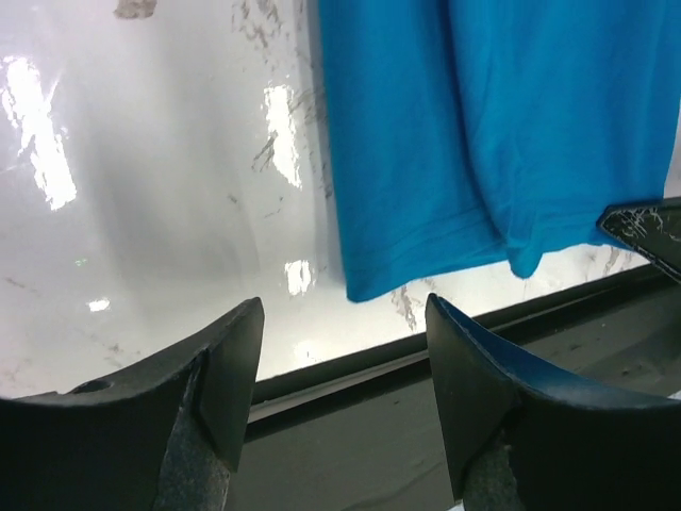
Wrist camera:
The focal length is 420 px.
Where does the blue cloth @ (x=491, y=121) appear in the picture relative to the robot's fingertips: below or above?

above

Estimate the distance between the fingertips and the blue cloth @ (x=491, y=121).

about 8.9 cm

